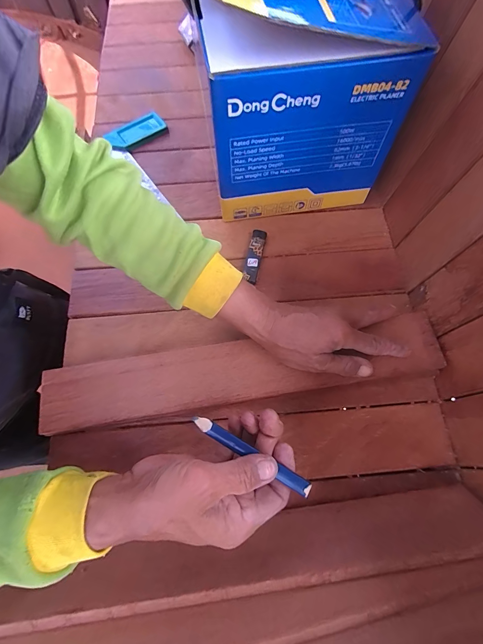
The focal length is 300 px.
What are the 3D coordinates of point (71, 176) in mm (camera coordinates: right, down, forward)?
(-124, -106, 231)

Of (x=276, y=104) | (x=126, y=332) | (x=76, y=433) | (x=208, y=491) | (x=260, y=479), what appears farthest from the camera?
(x=126, y=332)

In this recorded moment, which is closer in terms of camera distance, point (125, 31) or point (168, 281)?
point (168, 281)

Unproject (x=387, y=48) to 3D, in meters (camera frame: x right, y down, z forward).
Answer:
(0.125, -0.232, 0.268)

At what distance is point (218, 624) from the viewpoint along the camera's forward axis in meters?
0.20

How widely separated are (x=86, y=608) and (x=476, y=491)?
34.8cm

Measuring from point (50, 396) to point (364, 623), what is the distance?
333mm

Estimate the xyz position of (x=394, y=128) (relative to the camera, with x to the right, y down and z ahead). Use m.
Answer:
(0.167, -0.210, 0.338)

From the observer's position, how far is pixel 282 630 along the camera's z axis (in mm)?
198

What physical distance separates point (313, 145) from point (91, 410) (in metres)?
0.37

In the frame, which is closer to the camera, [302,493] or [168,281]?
[302,493]

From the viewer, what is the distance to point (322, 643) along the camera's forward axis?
19.5 centimetres

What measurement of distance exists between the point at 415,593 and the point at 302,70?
16.70 inches

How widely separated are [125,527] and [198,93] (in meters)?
0.61

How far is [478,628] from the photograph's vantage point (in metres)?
0.19

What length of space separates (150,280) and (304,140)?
0.733 feet

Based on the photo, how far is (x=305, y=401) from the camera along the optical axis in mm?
329

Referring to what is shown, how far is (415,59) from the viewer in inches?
10.85

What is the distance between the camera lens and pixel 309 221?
0.43 meters

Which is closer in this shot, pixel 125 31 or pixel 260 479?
pixel 260 479

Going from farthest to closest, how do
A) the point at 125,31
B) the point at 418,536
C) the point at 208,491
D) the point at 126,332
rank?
the point at 125,31 → the point at 126,332 → the point at 418,536 → the point at 208,491

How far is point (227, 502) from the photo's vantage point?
0.671 feet

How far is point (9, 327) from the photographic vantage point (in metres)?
0.45
